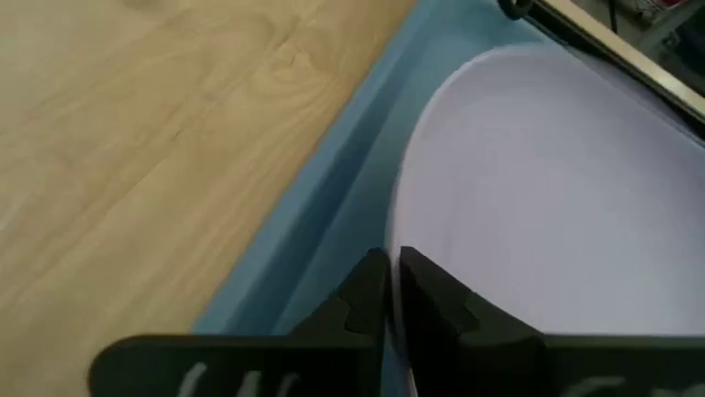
Note to self: check how much farther the spot at <663, 215> is from the camera than the spot at <173, 188>.
A) 9.8 cm B) 5.4 cm C) 17.8 cm D) 3.0 cm
B) 5.4 cm
Note to self: check how much farther the spot at <542, 76> is from the camera than the spot at <108, 136>.
A) 14.5 cm B) 7.6 cm C) 27.5 cm D) 4.0 cm
D) 4.0 cm
Note to self: check how much farther the spot at <594, 207> is from the camera than the spot at <443, 290>.
A) 9.8 cm B) 18.1 cm C) 5.4 cm
A) 9.8 cm
Compute the depth of the spot at <225, 226> in camera coordinates.
A) 6.8 cm B) 3.6 cm C) 13.0 cm
C) 13.0 cm
Between the spot at <443, 290> and the spot at <594, 207>, what's the distance?
A) 6.7 cm B) 14.0 cm C) 1.5 cm D) 3.2 cm
B) 14.0 cm
